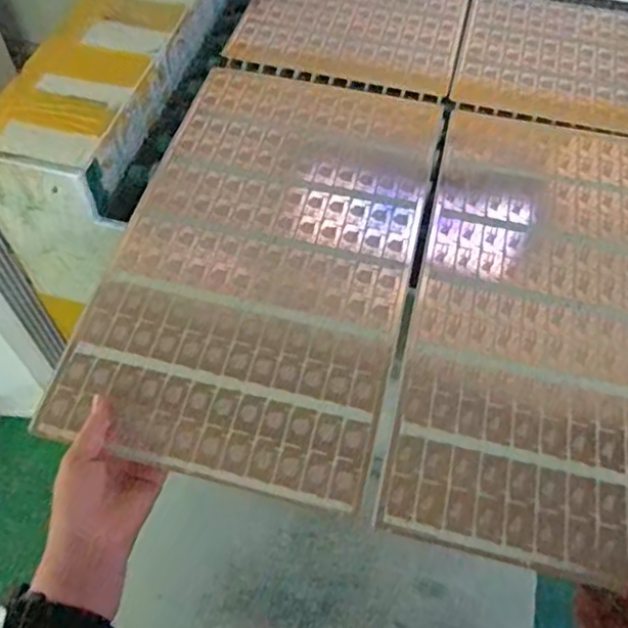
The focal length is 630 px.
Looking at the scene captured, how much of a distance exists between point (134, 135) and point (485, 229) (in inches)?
16.83

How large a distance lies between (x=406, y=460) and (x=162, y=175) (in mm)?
417

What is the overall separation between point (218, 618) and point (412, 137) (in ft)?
2.393

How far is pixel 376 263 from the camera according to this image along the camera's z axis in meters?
0.662

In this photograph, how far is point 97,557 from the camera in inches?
19.61

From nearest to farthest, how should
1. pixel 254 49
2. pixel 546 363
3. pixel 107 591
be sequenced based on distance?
pixel 107 591
pixel 546 363
pixel 254 49

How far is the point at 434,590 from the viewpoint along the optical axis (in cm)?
95.3

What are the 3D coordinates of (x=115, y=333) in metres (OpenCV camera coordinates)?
(-0.194, 0.019, 0.607)

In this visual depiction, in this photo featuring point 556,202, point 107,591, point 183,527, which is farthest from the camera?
point 183,527

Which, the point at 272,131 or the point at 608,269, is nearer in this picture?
the point at 608,269

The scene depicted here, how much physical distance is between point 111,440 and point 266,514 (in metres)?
0.507

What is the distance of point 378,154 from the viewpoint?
74.3 cm

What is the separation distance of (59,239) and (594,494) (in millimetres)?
626

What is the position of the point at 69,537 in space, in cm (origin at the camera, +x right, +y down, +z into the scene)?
(-19.4, 17.6, 49.5)

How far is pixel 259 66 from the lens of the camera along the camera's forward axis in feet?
2.765

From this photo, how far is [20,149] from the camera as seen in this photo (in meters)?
0.657

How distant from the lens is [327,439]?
0.562m

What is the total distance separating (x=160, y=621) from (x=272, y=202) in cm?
63.8

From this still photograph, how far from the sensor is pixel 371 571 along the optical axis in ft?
3.177

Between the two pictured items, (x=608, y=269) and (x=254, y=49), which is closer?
(x=608, y=269)

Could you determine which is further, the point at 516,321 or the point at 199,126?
the point at 199,126

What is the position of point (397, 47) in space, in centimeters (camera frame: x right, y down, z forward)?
(11.6, -37.2, 86.8)

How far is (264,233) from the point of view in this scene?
67.3 centimetres
